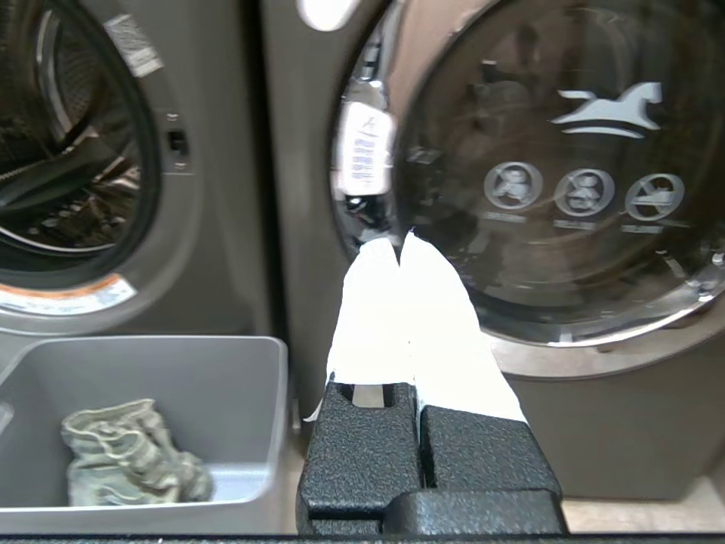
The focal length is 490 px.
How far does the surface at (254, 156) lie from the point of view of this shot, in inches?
Roughly 23.5 in.
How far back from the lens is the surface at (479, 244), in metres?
The depth is 0.574 m.
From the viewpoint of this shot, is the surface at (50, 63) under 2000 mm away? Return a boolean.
true
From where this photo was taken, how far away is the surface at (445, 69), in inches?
Estimated at 18.6 in.
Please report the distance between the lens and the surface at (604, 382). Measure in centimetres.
Somewhere near 66.6 cm.
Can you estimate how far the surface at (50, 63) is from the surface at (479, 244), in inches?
Roughly 40.1 in in a straight line.
